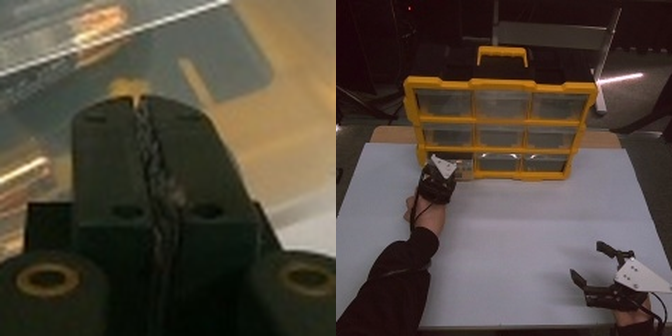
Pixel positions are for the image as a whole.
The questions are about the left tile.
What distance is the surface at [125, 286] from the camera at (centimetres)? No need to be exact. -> approx. 8 centimetres
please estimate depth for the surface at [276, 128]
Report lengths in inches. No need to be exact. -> approx. 6 inches
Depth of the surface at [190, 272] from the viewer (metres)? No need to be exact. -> approx. 0.08 metres
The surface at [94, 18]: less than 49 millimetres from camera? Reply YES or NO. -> NO
